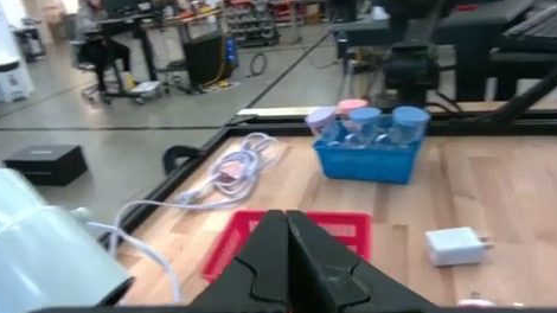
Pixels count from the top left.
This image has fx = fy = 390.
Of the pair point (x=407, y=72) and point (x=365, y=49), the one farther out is point (x=365, y=49).
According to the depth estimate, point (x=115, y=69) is 414 cm from the camera.
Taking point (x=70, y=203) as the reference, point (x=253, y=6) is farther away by 268 cm.
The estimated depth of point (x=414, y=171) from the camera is 60 cm.
